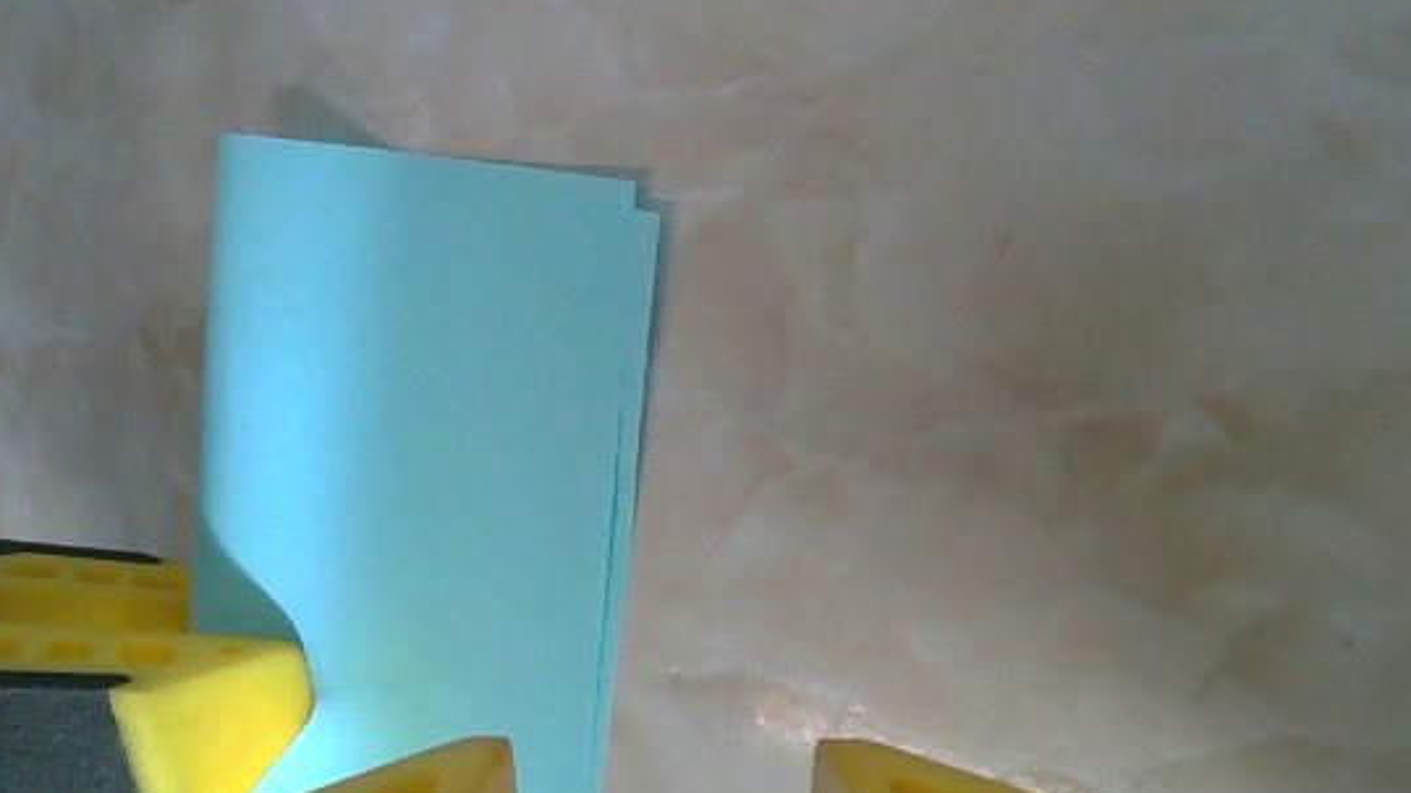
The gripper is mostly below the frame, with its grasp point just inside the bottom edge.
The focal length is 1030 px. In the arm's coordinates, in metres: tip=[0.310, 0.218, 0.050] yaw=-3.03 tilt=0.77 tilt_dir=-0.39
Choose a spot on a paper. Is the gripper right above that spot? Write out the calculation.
Paper: pixel (430, 331)
Going straight down, the gripper lands at: (879, 666)
Gap right in the image ~ -0.078 m
Gap up in the image ~ 0.038 m
Image right, in the arm's axes = (cos(yaw), sin(yaw)) = (cos(-3.03), sin(-3.03)) = (-0.994, -0.111)
Image up, in the arm's axes = (-sin(yaw), cos(yaw)) = (0.111, -0.994)
Move = gap right * image right + gap up * image up = -0.078 * (-0.994, -0.111) + 0.038 * (0.111, -0.994) = (0.082, -0.029) m
Target = tip + move = (0.310, 0.218) + (0.082, -0.029) = (0.392, 0.189) m
Length of the move = sqrt(0.082**2 + (-0.029)**2) = 0.087 m
Lined up (within 0.02 m)? 0.087 >= 0.02, so no
